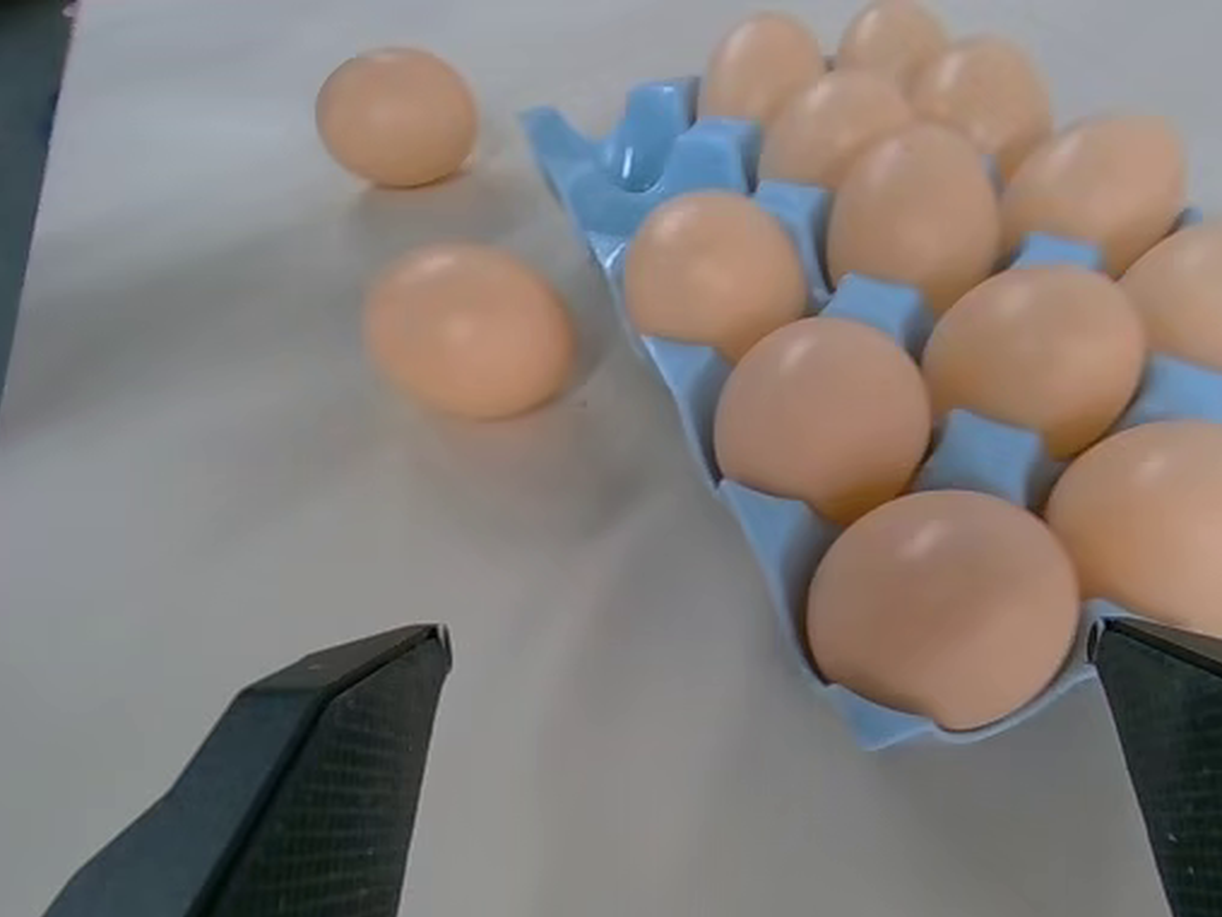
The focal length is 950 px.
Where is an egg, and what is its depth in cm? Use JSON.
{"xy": [941, 602], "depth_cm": 15.0}
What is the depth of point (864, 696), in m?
0.154
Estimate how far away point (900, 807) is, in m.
0.164
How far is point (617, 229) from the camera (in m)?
0.248
